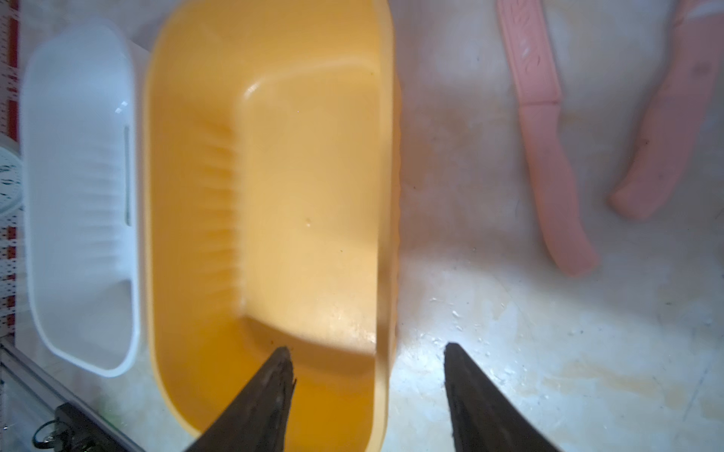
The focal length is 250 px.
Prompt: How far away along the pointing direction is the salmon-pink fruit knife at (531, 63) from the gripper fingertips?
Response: 102 millimetres forward.

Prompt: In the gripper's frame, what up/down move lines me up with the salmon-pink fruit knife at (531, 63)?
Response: 99 millimetres up.

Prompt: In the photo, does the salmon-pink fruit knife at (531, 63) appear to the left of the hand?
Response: no

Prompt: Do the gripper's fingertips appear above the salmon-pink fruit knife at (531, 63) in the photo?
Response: No.

